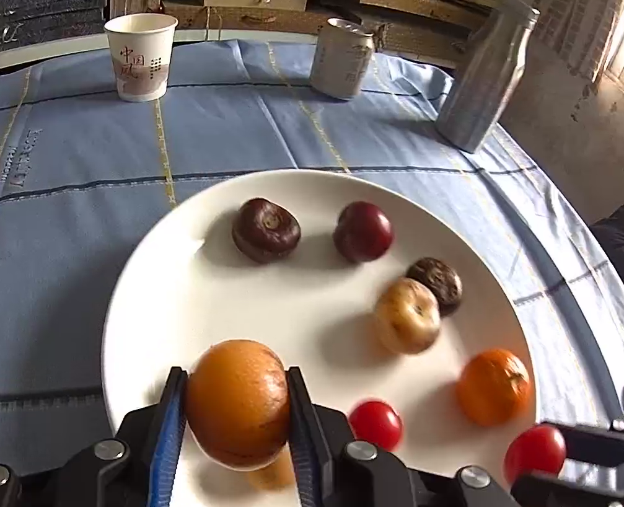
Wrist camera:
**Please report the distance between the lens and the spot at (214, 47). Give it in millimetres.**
Maybe 441 millimetres.

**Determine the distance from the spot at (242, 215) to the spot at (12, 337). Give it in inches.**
That's roughly 6 inches.

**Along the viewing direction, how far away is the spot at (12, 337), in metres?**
Roughly 0.16 metres.

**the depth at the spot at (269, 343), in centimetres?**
20 centimetres.

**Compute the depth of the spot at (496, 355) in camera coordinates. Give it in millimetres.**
Depth: 199 millimetres.

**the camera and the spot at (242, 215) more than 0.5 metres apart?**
no

